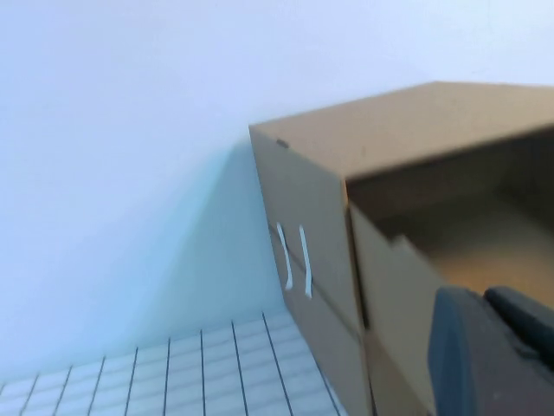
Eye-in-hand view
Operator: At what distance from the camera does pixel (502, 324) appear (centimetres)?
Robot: 9.5 centimetres
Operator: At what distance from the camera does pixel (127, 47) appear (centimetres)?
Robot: 50.7 centimetres
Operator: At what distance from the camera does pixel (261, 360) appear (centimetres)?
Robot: 57.1 centimetres
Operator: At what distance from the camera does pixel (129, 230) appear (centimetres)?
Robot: 57.7 centimetres
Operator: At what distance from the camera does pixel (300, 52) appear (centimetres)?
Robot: 53.7 centimetres
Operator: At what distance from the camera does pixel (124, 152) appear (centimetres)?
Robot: 54.4 centimetres
